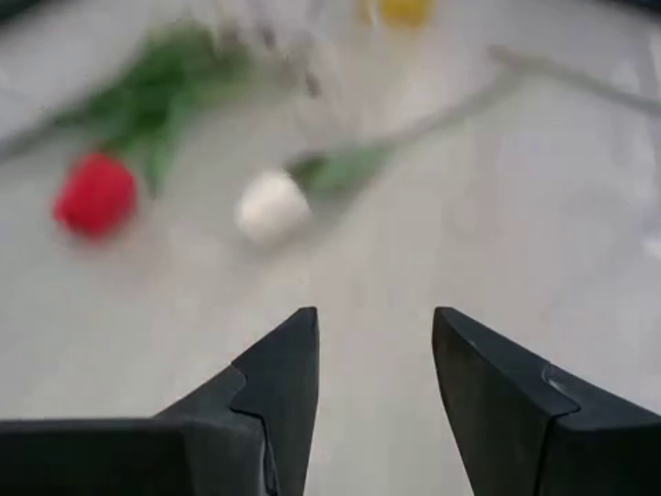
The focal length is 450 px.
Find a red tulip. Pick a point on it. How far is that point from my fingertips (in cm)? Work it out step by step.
Where the fingertips would meet: at (376, 330), depth ≈ 11.0 cm
Red tulip: at (97, 193), depth ≈ 23.6 cm
Ahead = object depth - fingertip depth = 23.6 - 11.0 = 12.6 cm
Right of the fingertips ≈ -13.7 cm
Down from the fingertips ≈ -5.0 cm
Straight-line distance = √(ahead² + right² + down²) = √(12.6² + (-13.7)² + (-5.0)²) = 19.3 cm
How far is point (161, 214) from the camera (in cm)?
25.9
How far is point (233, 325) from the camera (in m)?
0.232
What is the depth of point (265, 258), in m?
0.256
